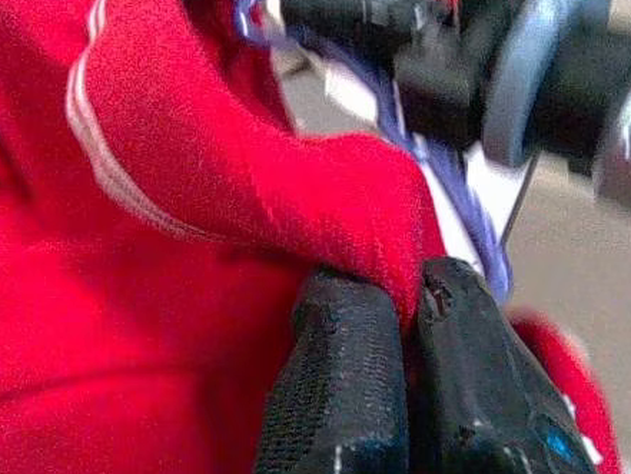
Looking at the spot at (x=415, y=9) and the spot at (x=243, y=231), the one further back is the spot at (x=415, y=9).
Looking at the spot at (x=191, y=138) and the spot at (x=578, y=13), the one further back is the spot at (x=578, y=13).
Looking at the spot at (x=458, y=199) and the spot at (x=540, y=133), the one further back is the spot at (x=458, y=199).
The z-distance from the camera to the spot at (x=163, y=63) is 0.090 m.
